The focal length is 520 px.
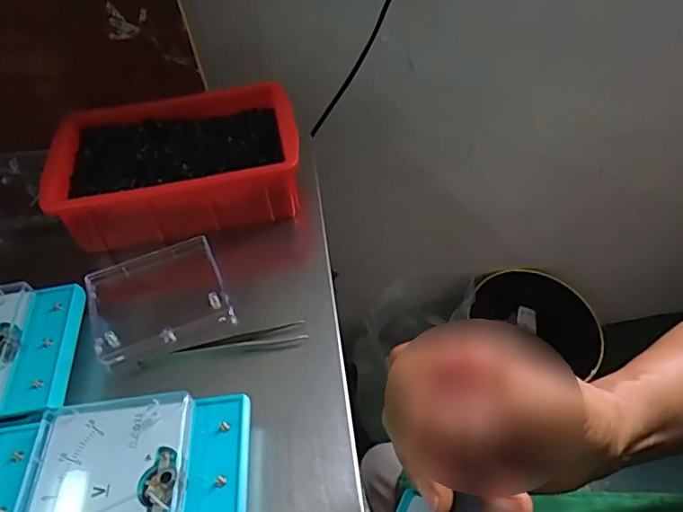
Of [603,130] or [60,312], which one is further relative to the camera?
[603,130]

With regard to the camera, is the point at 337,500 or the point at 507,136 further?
the point at 507,136

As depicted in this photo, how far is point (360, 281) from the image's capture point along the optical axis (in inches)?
36.39

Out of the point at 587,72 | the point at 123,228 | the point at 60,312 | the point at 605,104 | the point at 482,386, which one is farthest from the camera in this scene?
the point at 605,104

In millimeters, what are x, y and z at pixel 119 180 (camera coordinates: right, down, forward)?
(-186, -63, 437)

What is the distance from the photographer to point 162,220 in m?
0.423

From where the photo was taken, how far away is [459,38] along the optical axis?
0.564 meters

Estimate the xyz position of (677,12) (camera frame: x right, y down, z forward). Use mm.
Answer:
(388, -282, 604)

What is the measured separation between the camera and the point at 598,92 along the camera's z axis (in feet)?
2.349

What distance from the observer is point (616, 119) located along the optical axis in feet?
2.551

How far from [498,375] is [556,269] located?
0.780 m

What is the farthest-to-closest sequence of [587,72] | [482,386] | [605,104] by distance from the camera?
[605,104], [587,72], [482,386]

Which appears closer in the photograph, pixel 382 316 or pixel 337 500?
pixel 337 500

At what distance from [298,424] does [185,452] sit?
7.4 cm

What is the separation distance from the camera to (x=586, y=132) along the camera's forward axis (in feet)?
2.576

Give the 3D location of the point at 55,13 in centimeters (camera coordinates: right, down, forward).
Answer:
(-22.9, -19.4, 41.8)

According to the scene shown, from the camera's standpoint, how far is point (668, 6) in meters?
0.590

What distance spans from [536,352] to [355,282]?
2.201ft

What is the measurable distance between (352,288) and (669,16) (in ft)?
1.940

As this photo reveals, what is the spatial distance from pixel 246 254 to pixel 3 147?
10.45 inches

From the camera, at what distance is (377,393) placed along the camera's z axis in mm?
968

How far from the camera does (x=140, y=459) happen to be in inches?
11.21

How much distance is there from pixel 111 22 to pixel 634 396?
18.01 inches
